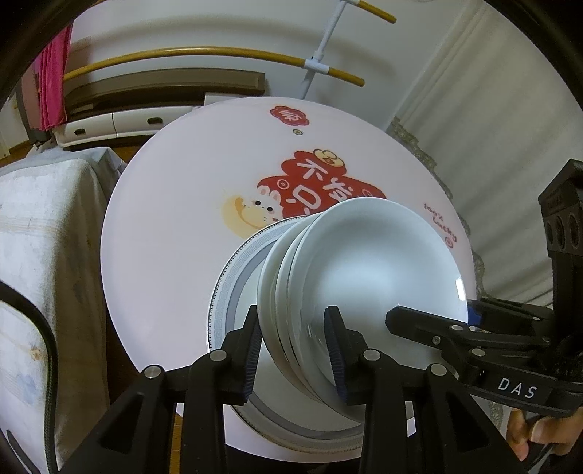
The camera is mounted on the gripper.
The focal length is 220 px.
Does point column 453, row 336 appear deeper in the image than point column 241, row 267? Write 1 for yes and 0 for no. 0
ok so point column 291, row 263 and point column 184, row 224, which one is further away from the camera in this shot I think point column 184, row 224.
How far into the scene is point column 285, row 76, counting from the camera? About 117.2 cm from the camera.
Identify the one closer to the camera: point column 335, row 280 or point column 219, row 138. Point column 335, row 280.
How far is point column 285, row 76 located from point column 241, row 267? Straight line: 154.5 cm.
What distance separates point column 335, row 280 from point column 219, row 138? Estimated: 29.8 cm.
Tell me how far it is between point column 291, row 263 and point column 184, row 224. 17.4 cm
